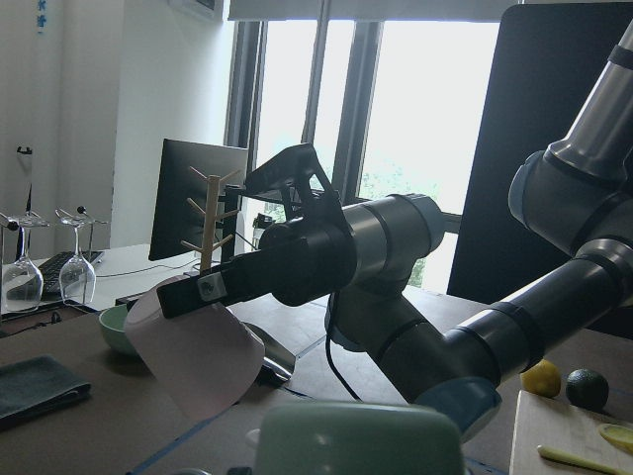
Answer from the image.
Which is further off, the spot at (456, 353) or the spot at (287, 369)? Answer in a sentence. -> Between the spot at (287, 369) and the spot at (456, 353), the one that lies farther from the camera is the spot at (287, 369).
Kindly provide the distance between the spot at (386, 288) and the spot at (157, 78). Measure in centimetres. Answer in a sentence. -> The distance from the spot at (386, 288) to the spot at (157, 78) is 253.5 cm.
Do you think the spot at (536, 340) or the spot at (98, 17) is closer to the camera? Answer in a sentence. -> Of the spot at (98, 17) and the spot at (536, 340), the one nearer the lens is the spot at (536, 340).
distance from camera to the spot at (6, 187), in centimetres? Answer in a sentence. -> In this image, the depth of the spot at (6, 187) is roughly 263.2 cm.
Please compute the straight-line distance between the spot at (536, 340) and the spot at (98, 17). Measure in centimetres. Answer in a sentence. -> The spot at (98, 17) lies at a distance from the spot at (536, 340) of about 260.4 cm.
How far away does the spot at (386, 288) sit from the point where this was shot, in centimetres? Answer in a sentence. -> The spot at (386, 288) has a depth from the camera of 46.5 cm.
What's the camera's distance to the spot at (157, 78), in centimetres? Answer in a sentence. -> Seen from the camera, the spot at (157, 78) lies at a depth of 260.0 cm.
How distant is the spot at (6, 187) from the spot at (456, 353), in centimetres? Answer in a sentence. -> The spot at (6, 187) lies at a distance from the spot at (456, 353) of about 295.0 cm.
